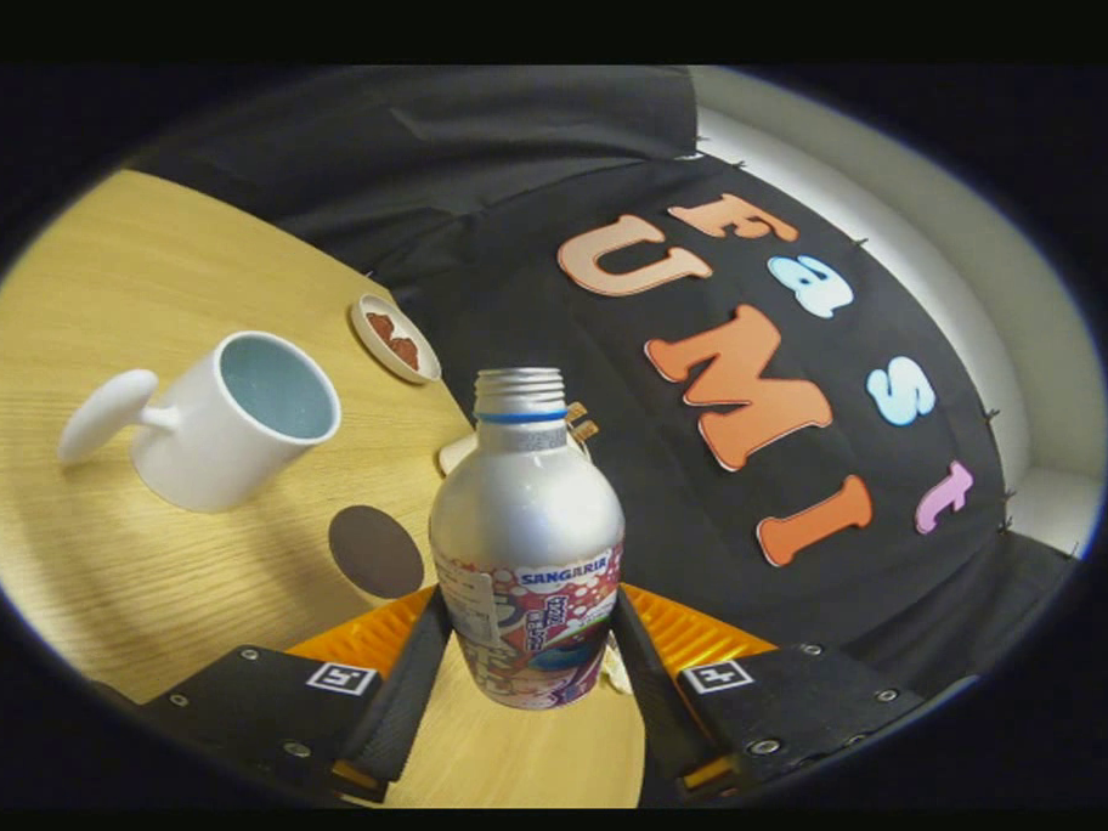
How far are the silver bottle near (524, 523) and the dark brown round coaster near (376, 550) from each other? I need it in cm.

22.0

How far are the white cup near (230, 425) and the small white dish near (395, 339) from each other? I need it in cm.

46.5

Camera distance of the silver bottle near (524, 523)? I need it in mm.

103

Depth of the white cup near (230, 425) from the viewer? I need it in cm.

11.8

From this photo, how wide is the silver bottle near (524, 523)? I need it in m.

0.058

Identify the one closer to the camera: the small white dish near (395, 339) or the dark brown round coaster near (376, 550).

dark brown round coaster

